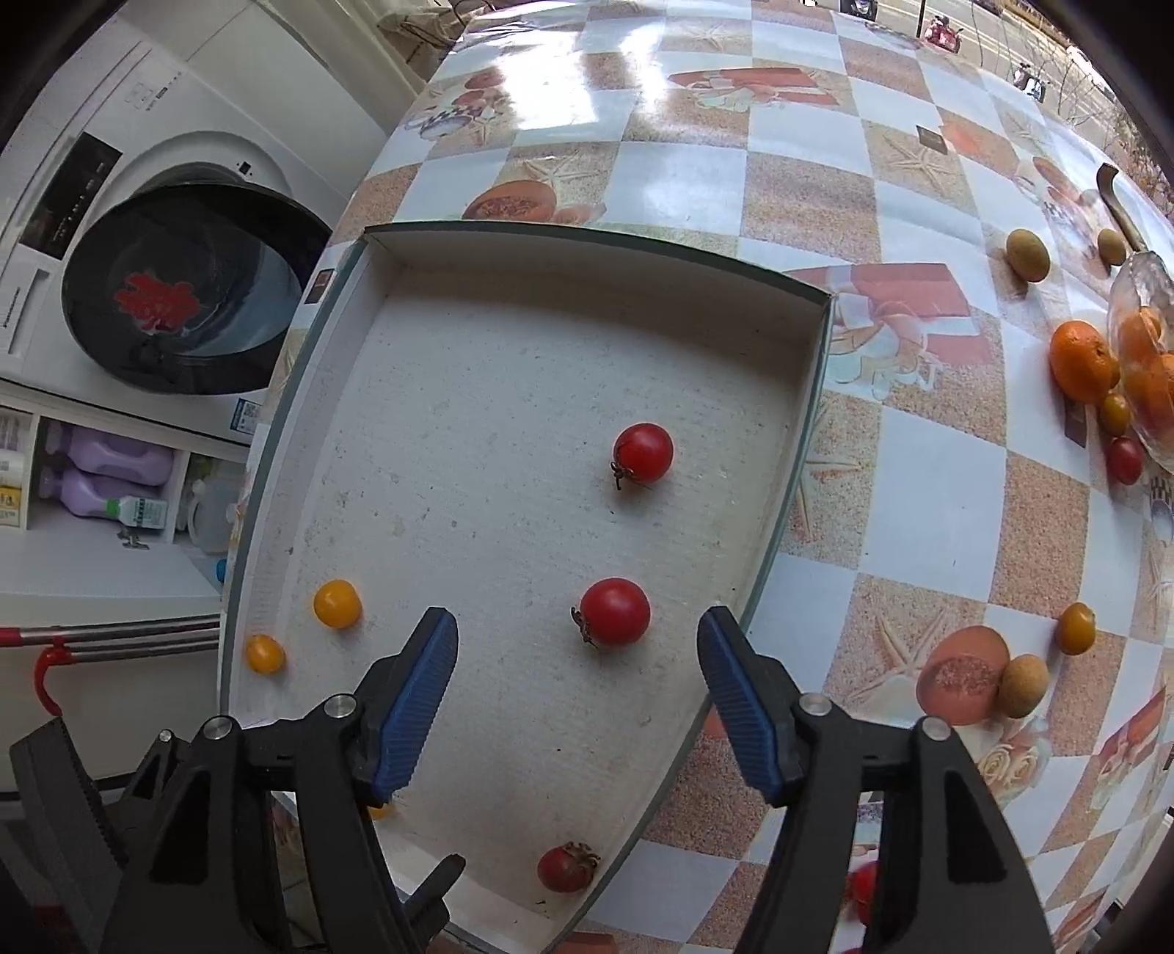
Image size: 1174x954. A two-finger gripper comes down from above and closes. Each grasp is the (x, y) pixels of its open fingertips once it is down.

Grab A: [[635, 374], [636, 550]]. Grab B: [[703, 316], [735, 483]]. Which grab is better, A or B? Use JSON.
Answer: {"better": "A", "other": "misses"}

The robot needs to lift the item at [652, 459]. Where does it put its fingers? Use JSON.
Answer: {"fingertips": [[641, 407], [649, 514]]}

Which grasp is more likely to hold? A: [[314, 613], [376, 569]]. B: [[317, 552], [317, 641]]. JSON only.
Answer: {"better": "A", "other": "misses"}

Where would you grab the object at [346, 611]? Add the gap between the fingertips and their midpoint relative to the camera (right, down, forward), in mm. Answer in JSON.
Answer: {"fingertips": [[338, 534], [358, 673]], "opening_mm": 64, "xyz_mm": [-104, 46, 181]}

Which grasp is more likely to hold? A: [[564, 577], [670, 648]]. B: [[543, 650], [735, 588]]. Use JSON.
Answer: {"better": "A", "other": "blocked"}

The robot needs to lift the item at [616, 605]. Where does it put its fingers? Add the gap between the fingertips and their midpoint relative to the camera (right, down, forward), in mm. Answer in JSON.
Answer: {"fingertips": [[580, 558], [656, 661]], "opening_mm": 45, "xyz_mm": [14, 37, 150]}

